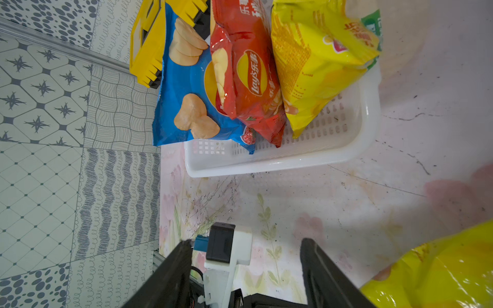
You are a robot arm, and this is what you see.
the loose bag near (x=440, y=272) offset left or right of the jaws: Right by 164 millimetres
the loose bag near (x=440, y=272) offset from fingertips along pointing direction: 25 millimetres
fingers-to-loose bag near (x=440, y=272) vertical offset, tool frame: Down by 62 millimetres
